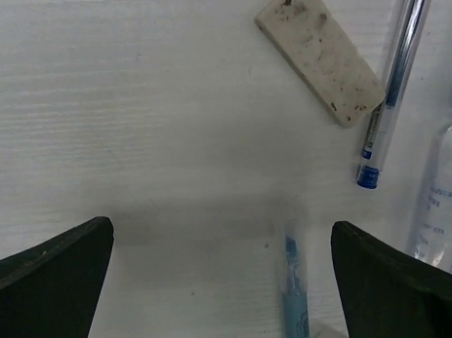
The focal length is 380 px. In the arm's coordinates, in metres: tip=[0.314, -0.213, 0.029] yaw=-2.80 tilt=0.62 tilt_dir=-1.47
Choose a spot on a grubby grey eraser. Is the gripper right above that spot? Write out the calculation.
Grubby grey eraser: at (297, 21)
Where the gripper would land: (215, 216)
Error right in the image ≈ 0.027 m
Error up in the image ≈ 0.075 m
Image right, in the arm's axes = (cos(yaw), sin(yaw)) = (cos(-2.80), sin(-2.80)) = (-0.942, -0.335)
Image up, in the arm's axes = (-sin(yaw), cos(yaw)) = (0.335, -0.942)
Move = error right × image right + error up × image up = 0.027 × (-0.942, -0.335) + 0.075 × (0.335, -0.942) = (0.000, -0.080) m
New position = tip + move = (0.314, -0.213) + (0.000, -0.080) = (0.314, -0.293) m
Distance to move = √(0.000² + (-0.080)²) = 0.080 m
Lined up (within 0.02 m)? 0.080 ≥ 0.02, so no
